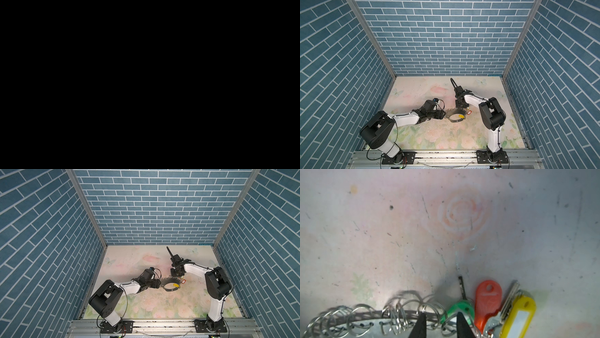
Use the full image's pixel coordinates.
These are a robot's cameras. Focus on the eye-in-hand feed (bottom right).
In order to align with the yellow tag @ (518, 319), should the arm translate left or right? Return JSON.
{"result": "right"}

Operator question: is the red tag @ (488, 299) to the gripper's left in this view? Return JSON.
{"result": false}

What advance is still needed to bring the fingertips level with the red tag @ (488, 299) in cm? Return JSON.
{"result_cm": 1.1}

